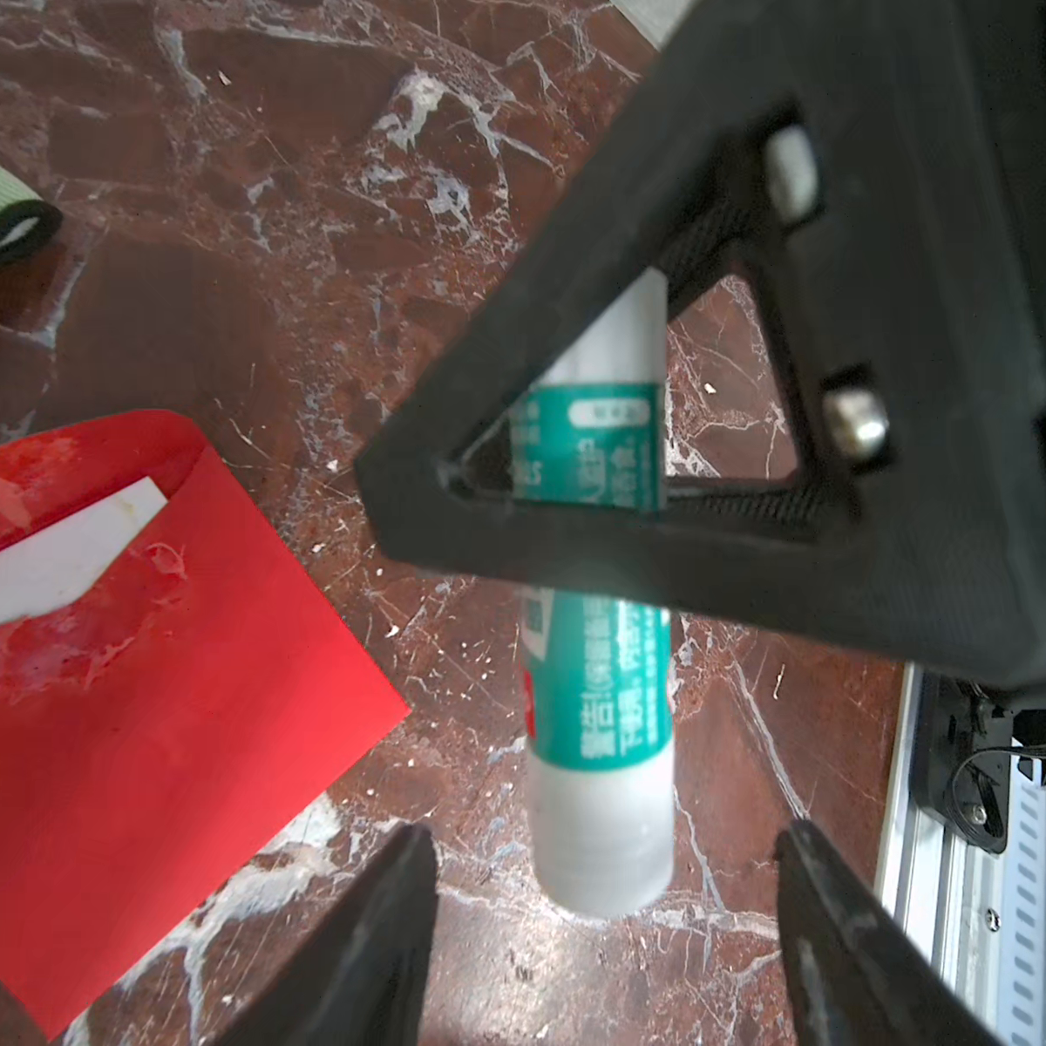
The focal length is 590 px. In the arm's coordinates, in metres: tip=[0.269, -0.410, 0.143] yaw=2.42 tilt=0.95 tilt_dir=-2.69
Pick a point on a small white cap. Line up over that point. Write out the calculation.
Small white cap: pixel (602, 815)
Going straight down, the gripper lands at: (607, 852)
Error right in the picture ≈ -0.007 m
Error up in the picture ≈ 0.007 m
Picture right, in the arm's axes = (cos(yaw), sin(yaw)) = (cos(2.42), sin(2.42)) = (-0.751, 0.661)
Picture up, in the arm's axes = (-sin(yaw), cos(yaw)) = (-0.661, -0.751)
Move = error right · picture right + error up · picture up = -0.007 · (-0.751, 0.661) + 0.007 · (-0.661, -0.751) = (0.001, -0.010) m
New position = tip + move = (0.269, -0.410) + (0.001, -0.010) = (0.270, -0.420) m
Distance to move = √(0.001² + (-0.010)²) = 0.010 m
Already lined up (within 0.02 m)? 0.010 < 0.02, so yes
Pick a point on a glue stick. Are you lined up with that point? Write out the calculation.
Glue stick: pixel (590, 416)
Going straight down, the gripper lands at: (607, 852)
Error right in the picture ≈ -0.021 m
Error up in the picture ≈ 0.052 m
Picture right, in the arm's axes = (cos(yaw), sin(yaw)) = (cos(2.42), sin(2.42)) = (-0.751, 0.661)
Picture up, in the arm's axes = (-sin(yaw), cos(yaw)) = (-0.661, -0.751)
Move = error right · picture right + error up · picture up = -0.021 · (-0.751, 0.661) + 0.052 · (-0.661, -0.751) = (-0.019, -0.053) m
New position = tip + move = (0.269, -0.410) + (-0.019, -0.053) = (0.250, -0.463) m
Distance to move = √((-0.019)² + (-0.053)²) = 0.056 m
Lined up (within 0.02 m)? 0.056 ≥ 0.02, so no
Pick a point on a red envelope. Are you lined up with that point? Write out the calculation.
Red envelope: pixel (79, 757)
Going straight down, the gripper lands at: (607, 852)
Error right in the picture ≈ -0.098 m
Error up in the picture ≈ 0.015 m
Picture right, in the arm's axes = (cos(yaw), sin(yaw)) = (cos(2.42), sin(2.42)) = (-0.751, 0.661)
Picture up, in the arm's axes = (-sin(yaw), cos(yaw)) = (-0.661, -0.751)
Move = error right · picture right + error up · picture up = -0.098 · (-0.751, 0.661) + 0.015 · (-0.661, -0.751) = (0.064, -0.076) m
New position = tip + move = (0.269, -0.410) + (0.064, -0.076) = (0.333, -0.486) m
Distance to move = √(0.064² + (-0.076)²) = 0.099 m
Lined up (within 0.02 m)? 0.099 ≥ 0.02, so no
